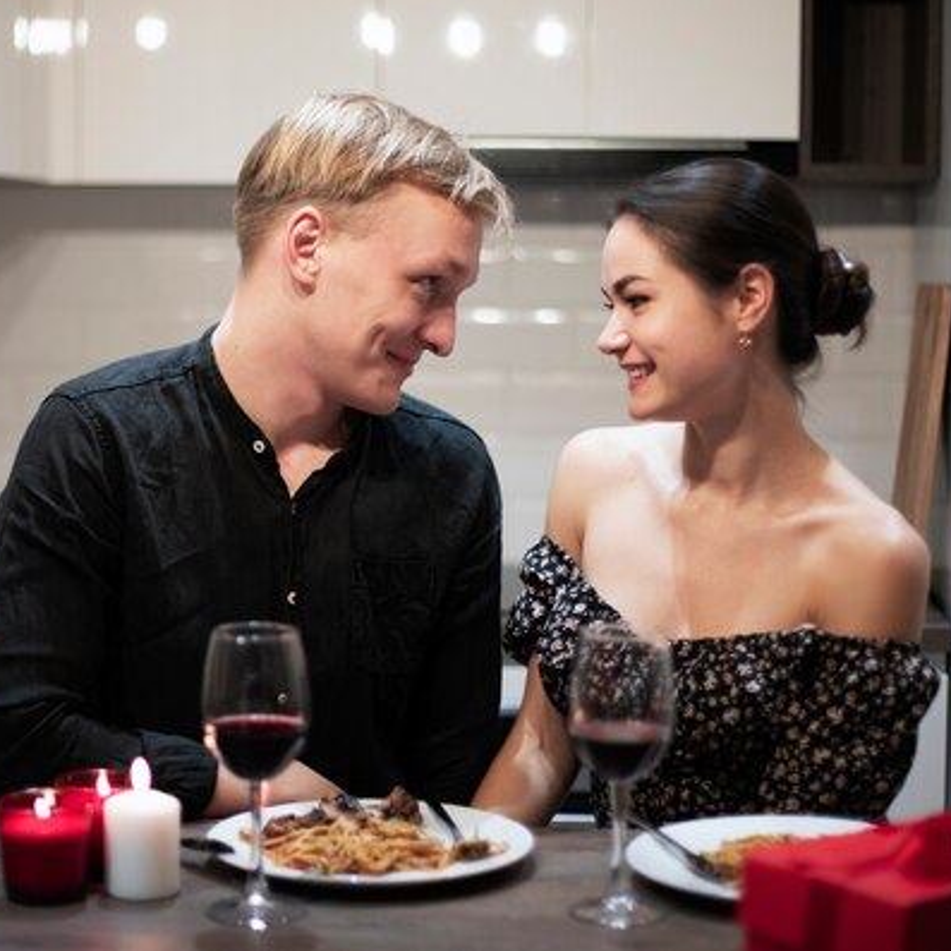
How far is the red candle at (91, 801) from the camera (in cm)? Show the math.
Endpoints: (122, 771), (92, 883)
Actual size ≈ 10.0 cm
Size in the image = √((122 − 92)² + (883 − 771)²) = 116 px
Focal length ≈ 2170 px
Depth = focal length × actual size / size in the image = 2170 × 10.0 / 116 = 187.1 cm
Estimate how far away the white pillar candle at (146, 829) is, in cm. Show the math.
Endpoints: (139, 756), (139, 902)
Actual size ≈ 11.8 cm
Size in the image = 902 − 756 = 146 px
Depth = focal length × actual size / size in the image = 2170 × 11.8 / 146 = 175.4 cm
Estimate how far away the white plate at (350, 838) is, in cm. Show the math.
Endpoints: (206, 836), (535, 836)
Actual size ≈ 28.2 cm
Size in the image = 535 − 206 = 329 px
Depth = focal length × actual size / size in the image = 2170 × 28.2 / 329 = 186.0 cm
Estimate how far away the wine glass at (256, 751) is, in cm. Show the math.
Endpoints: (254, 621), (254, 931)
Actual size ≈ 23.6 cm
Size in the image = 931 − 621 = 310 px
Depth = focal length × actual size / size in the image = 2170 × 23.6 / 310 = 165.2 cm
